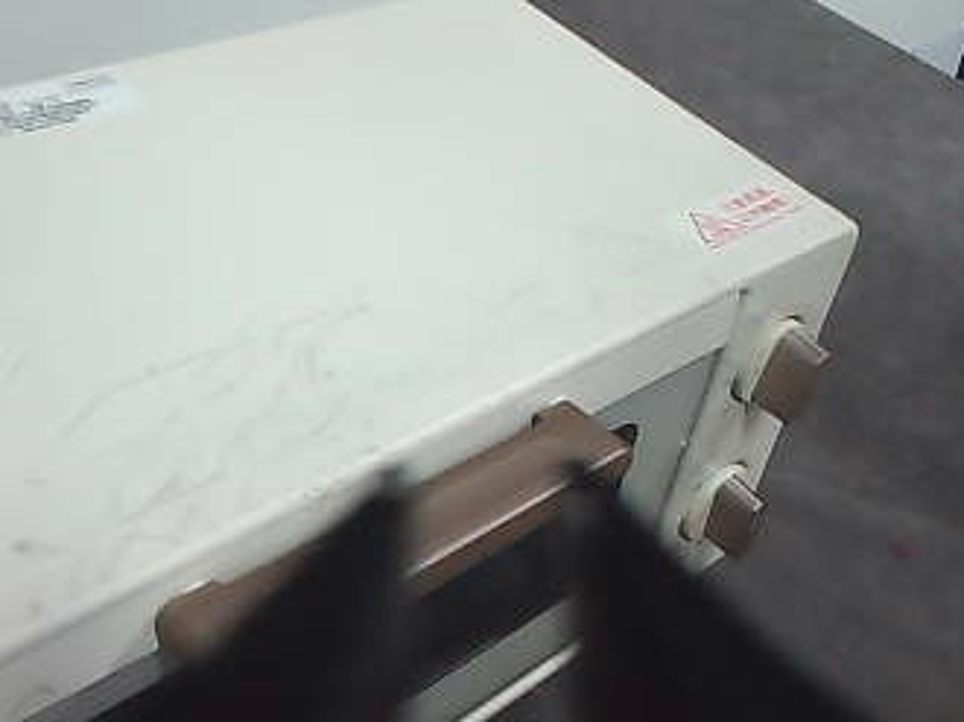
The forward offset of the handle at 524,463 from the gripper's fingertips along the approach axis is 8.2 inches.
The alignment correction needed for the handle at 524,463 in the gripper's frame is 0.3 inches right and 5.0 inches down.
